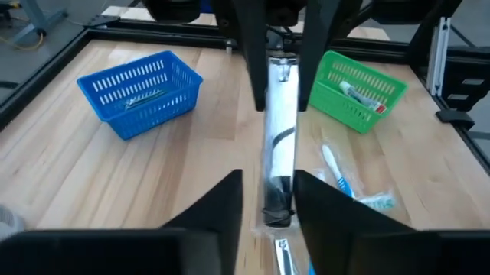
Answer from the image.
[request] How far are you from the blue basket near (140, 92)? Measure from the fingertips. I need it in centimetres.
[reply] From the end effector fingertips to the blue basket near (140, 92) it is 38.8 cm.
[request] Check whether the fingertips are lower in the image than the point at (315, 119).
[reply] Yes.
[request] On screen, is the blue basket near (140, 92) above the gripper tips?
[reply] Yes.
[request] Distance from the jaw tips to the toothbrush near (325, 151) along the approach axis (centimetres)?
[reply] The remaining forward travel before the fingers are even with the toothbrush near (325, 151) is 24.5 cm.
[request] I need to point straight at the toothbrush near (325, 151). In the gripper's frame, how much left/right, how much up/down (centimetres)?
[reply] The in-plane displacement from the gripper axis to the toothbrush near (325, 151) amounts to 10.6 cm to the right and 8.7 cm down.
